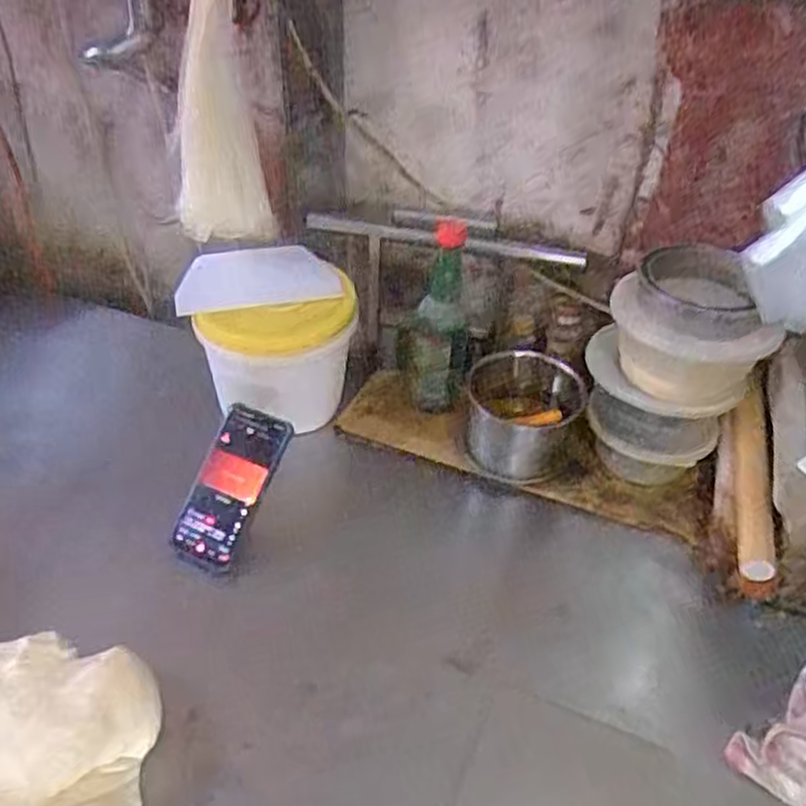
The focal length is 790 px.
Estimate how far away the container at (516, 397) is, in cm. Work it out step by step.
Opposite edges: (524, 349), (524, 483)
Real span ≈ 16.1 cm
Apparent span = 483 - 349 = 134 px
Depth = focal length × real span / apparent span = 790 × 16.1 / 134 = 94.9 cm
